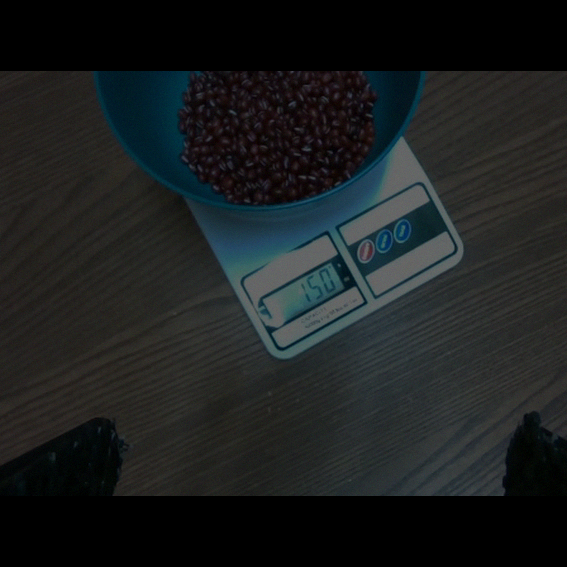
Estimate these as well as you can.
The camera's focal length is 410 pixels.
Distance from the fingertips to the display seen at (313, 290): 7.3 inches.
